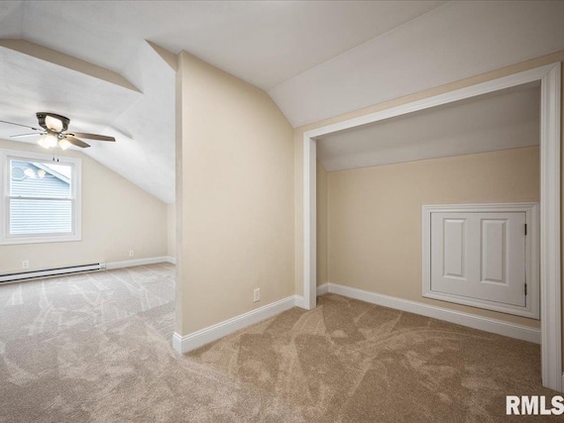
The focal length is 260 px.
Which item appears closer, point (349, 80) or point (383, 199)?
point (349, 80)

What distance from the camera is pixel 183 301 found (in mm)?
2133

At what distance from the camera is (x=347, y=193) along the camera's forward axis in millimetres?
3609

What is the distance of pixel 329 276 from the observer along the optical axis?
12.4 feet

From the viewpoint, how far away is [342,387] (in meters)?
1.75

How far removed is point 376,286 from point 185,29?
329 centimetres

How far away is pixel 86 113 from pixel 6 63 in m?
1.08

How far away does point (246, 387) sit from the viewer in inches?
67.9

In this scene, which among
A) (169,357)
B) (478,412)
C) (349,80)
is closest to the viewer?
(478,412)

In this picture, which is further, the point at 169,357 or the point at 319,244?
the point at 319,244

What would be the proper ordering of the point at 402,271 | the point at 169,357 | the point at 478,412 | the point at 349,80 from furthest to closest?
1. the point at 402,271
2. the point at 349,80
3. the point at 169,357
4. the point at 478,412

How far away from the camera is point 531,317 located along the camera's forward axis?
2.41 metres

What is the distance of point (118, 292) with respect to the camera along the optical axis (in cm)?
372

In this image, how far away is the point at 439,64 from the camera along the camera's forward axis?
6.93ft

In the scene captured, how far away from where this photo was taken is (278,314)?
2934mm

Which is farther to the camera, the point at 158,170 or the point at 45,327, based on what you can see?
the point at 158,170

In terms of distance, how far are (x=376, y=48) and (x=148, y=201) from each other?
547 centimetres

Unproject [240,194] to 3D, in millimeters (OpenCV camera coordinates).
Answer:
(-424, -168, 2609)

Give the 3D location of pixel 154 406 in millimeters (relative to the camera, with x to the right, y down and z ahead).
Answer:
(-776, 1180, 1547)

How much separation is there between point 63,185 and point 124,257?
1790 mm

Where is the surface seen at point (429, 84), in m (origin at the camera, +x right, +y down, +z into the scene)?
(1.23, -1.06, 2.26)

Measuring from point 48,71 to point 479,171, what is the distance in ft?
13.7

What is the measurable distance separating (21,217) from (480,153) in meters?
6.72
